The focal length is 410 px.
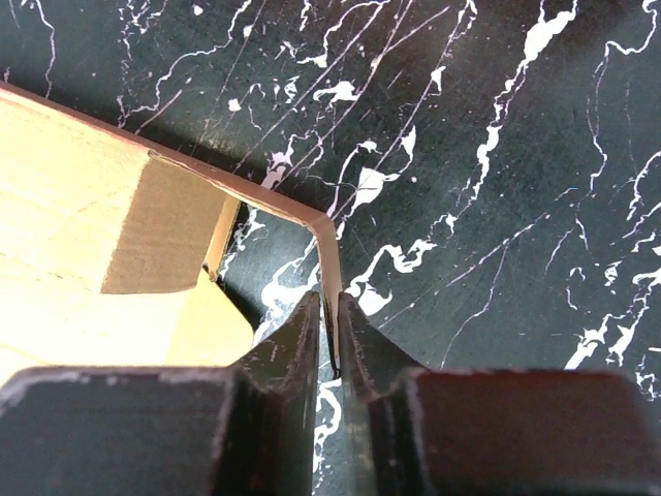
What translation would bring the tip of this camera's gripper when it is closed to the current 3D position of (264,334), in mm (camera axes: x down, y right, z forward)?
(26, -37, 74)

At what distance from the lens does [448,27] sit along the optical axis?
194 mm

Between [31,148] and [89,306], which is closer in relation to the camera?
[31,148]

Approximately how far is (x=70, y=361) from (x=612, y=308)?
0.302 m

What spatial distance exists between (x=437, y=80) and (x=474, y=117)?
2.6 cm

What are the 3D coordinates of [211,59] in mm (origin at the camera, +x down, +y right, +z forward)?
(-97, -62, 202)

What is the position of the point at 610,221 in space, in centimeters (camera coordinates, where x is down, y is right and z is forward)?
(-1.6, 14.1, 20.4)

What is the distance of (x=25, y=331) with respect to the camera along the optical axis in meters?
0.230

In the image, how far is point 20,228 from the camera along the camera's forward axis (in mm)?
125

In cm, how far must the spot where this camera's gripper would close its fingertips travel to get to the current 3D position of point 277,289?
7.6

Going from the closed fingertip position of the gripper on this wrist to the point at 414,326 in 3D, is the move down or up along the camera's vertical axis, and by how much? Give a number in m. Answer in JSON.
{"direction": "down", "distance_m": 0.020}

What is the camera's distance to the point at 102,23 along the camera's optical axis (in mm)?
202

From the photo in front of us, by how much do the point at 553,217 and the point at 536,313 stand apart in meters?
0.051

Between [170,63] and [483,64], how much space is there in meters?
0.156

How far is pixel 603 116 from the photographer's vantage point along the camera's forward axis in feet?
0.643

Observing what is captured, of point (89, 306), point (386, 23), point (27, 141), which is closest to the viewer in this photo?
point (27, 141)

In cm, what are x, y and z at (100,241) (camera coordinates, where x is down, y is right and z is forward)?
(-0.3, -7.2, 12.4)

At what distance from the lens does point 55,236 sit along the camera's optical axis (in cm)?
12.5

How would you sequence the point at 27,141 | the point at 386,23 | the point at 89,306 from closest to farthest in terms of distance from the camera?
the point at 27,141
the point at 386,23
the point at 89,306

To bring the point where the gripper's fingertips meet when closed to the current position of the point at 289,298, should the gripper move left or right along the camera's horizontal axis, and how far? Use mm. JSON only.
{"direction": "left", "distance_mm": 23}

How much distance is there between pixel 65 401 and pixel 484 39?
219 millimetres

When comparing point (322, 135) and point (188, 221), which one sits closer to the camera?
point (188, 221)

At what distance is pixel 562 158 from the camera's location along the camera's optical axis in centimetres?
20.0

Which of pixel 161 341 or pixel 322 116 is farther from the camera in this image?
pixel 161 341

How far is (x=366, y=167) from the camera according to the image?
0.207m

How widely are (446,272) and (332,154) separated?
0.086 metres

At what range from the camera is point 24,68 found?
208 mm
